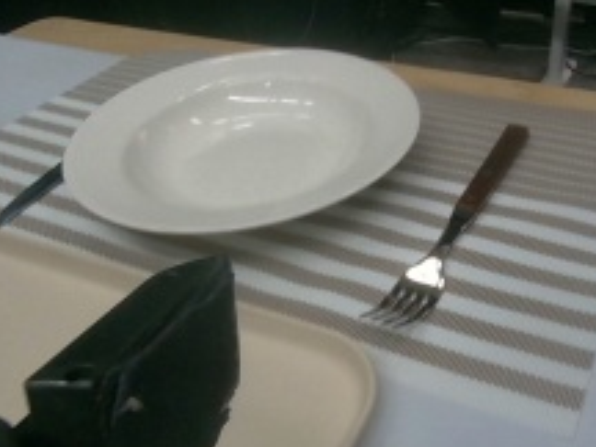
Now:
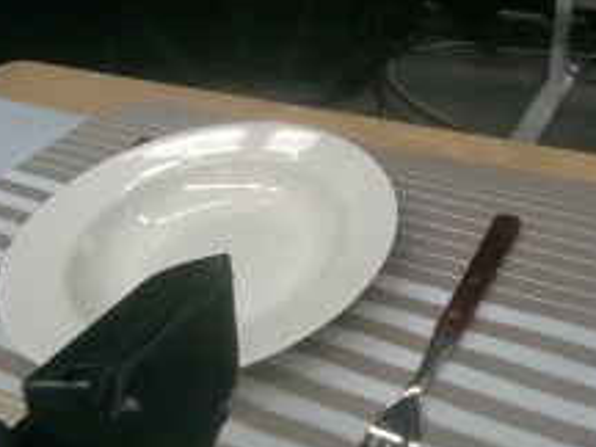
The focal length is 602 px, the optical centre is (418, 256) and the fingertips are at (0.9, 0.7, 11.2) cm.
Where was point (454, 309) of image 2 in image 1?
[470, 194]
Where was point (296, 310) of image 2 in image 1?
[327, 190]
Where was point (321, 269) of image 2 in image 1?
[349, 162]
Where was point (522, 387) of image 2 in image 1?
[532, 252]
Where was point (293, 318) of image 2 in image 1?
[325, 194]
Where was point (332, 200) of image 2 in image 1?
[360, 110]
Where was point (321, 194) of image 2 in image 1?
[350, 106]
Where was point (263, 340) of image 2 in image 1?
[297, 207]
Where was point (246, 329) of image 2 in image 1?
[282, 204]
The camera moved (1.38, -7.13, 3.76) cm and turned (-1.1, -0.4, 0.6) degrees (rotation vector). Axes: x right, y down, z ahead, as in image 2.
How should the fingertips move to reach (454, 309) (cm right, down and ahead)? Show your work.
Same point in image 1: (470, 194)
Lens distortion: small
With the camera's turn undone = (470, 194) rotated by (1.1, 0.4, -0.6) degrees = (474, 182)
Disparity in y = 182 - 309 = -127 px
Pixels from centre = 182 - 256 = -74 px
Depth = (focal length * move down - pixels from centre * move ahead) / disparity = (602 * (-7.13) - (-74) * 3.76) / (-127) = (-4292.26 - (-278.24)) / (-127) = -4014.02 / (-127) = 31.6 cm
Right of the camera = (x - centre x) * depth / focal length = (454 - 418) * 31.6 / 602 = 1.9 cm
Down from the camera = (y - centre y) * depth / focal length = (309 - 256) * 31.6 / 602 = 2.8 cm
Offset = (right, down, depth) - fingertips = (1.9, 2.8, 31.6) - (0.9, 0.7, 11.2) = (1.0, 2.1, 20.4) cm
Between the fingers? no
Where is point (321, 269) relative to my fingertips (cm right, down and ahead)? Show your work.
Same point in image 1: (349, 162)
Lens distortion: small
With the camera's turn undone = (349, 162) rotated by (1.1, 0.4, -0.6) degrees = (352, 151)
Disparity in y = 151 - 269 = -118 px
Pixels from centre = 151 - 256 = -105 px
Depth = (focal length * move down - pixels from centre * move ahead) / disparity = (602 * (-7.13) - (-105) * 3.76) / (-118) = (-4292.26 - (-394.8)) / (-118) = -3897.46 / (-118) = 33.0 cm
Right of the camera = (x - centre x) * depth / focal length = (321 - 418) * 33.0 / 602 = -5.3 cm
Down from the camera = (y - centre y) * depth / focal length = (269 - 256) * 33.0 / 602 = 0.7 cm
Offset = (right, down, depth) - fingertips = (-5.3, 0.7, 33.0) - (0.9, 0.7, 11.2) = (-6.2, 0.0, 21.8) cm
Between the fingers? no
